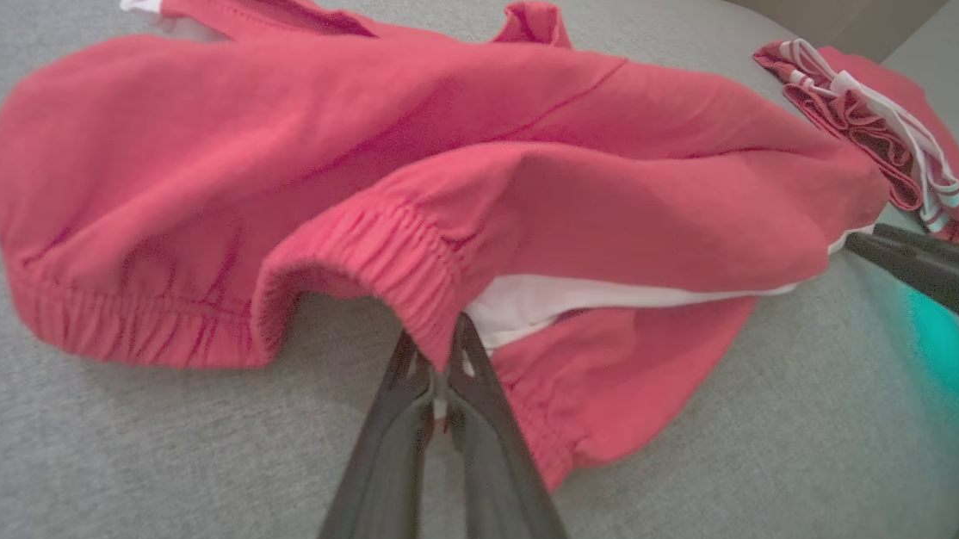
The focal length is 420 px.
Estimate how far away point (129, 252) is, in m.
0.086
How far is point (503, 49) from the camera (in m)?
0.099
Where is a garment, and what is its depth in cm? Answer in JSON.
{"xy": [578, 194], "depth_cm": 9.7}
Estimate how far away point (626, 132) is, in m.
0.122
